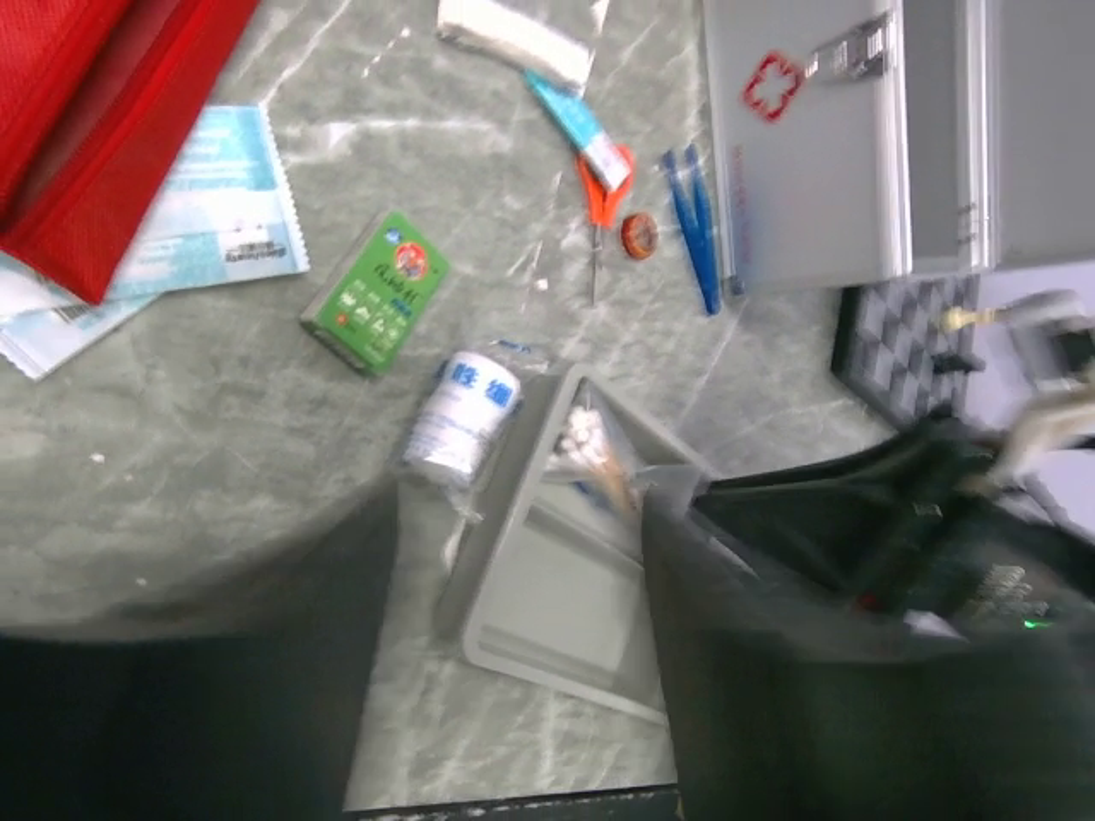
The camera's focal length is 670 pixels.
Q1. Between the green packet and the red pouch, what's closest to the camera?
A1. the red pouch

Q2. Need to know how long the green packet is before moving on.
A2. approx. 2.3 in

Q3. What's the grasp width for the green packet?
A3. approx. 1.4 in

Q4. how far is the red pouch near (108, 81) from the green packet near (373, 298) in real life
A4. approx. 4.1 in

